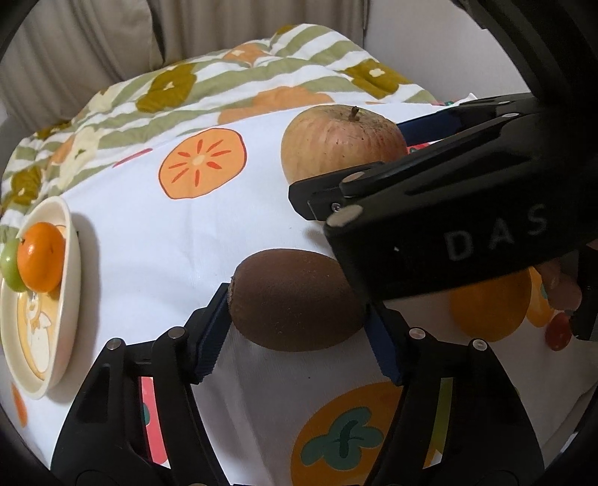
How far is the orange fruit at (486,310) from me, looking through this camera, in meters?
0.078 m
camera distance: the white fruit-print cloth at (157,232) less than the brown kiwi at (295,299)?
nope
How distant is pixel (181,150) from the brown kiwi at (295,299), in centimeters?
17.9 cm
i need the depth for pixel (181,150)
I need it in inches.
7.4 in
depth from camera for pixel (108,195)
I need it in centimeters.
16.6 cm
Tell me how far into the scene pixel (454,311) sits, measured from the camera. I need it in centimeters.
10.0 cm
